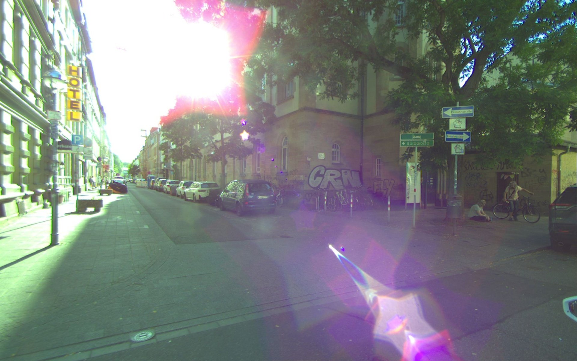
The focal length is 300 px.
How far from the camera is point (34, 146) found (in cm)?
1369

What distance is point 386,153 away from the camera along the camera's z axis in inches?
627

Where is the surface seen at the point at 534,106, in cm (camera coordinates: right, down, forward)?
(713, -215, 865)

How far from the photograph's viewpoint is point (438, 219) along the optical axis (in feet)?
34.7

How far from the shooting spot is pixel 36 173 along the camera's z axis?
14.0m

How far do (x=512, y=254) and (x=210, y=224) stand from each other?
8.27 metres

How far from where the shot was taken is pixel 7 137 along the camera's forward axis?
1113 centimetres

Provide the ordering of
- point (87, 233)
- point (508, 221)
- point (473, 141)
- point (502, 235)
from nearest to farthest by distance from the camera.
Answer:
point (87, 233) → point (502, 235) → point (473, 141) → point (508, 221)

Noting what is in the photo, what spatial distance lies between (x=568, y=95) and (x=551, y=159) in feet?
29.5

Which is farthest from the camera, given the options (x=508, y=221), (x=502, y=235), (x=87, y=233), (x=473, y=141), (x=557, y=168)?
(x=557, y=168)

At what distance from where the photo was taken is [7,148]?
1049 cm

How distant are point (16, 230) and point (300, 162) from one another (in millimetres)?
11397

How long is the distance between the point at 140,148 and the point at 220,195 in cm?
5220

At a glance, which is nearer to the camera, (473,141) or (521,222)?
(473,141)

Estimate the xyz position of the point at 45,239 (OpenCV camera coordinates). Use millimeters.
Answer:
(-5400, 1197, 6520)

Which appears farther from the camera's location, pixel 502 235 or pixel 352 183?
pixel 352 183

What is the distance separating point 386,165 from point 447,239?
866 centimetres

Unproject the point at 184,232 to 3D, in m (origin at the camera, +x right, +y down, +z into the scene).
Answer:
(-2.92, 1.32, 8.12)

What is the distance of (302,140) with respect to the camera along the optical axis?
51.4 ft

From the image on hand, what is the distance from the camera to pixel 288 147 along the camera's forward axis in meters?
16.9

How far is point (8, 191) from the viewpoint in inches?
384

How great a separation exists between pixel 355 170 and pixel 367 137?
76.2 inches
